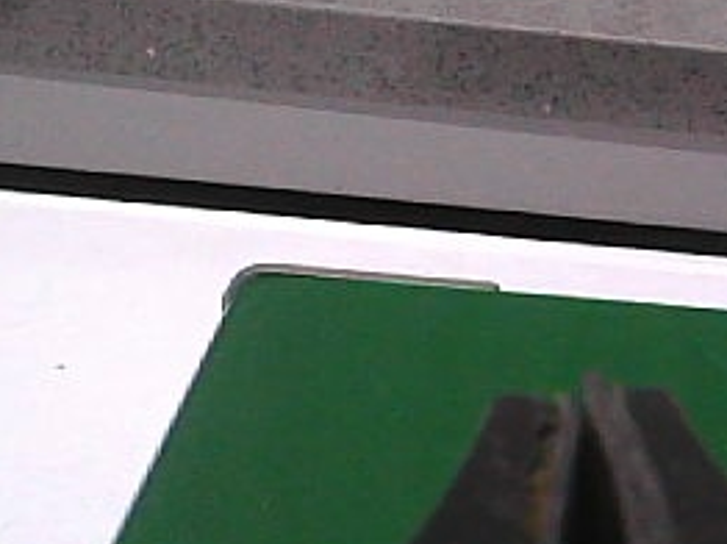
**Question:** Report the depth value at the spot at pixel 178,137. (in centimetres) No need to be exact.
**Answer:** About 62 cm

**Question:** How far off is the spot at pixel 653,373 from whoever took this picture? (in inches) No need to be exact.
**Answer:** About 15 in

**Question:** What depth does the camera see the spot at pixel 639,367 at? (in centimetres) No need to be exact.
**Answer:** About 38 cm

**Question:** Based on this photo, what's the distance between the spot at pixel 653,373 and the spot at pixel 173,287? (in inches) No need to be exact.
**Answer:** About 9 in

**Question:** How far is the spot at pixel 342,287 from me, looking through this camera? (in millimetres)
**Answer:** About 411 mm

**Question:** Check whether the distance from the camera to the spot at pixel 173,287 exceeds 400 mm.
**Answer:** Yes

